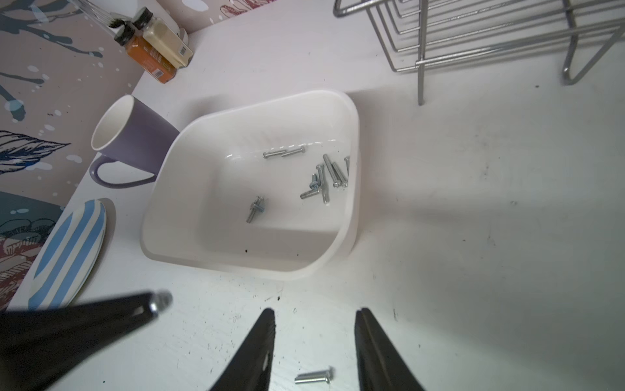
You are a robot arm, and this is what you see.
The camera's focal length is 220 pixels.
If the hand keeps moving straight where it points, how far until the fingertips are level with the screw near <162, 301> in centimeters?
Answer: ~0.9 centimeters
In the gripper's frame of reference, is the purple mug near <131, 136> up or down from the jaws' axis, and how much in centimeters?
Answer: 2.5 centimeters up
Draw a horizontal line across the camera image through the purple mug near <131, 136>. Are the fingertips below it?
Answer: yes
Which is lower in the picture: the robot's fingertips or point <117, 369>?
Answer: point <117, 369>
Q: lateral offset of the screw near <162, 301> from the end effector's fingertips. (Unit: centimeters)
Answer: 7.3 centimeters to the left
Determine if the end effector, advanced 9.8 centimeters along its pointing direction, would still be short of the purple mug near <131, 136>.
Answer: yes
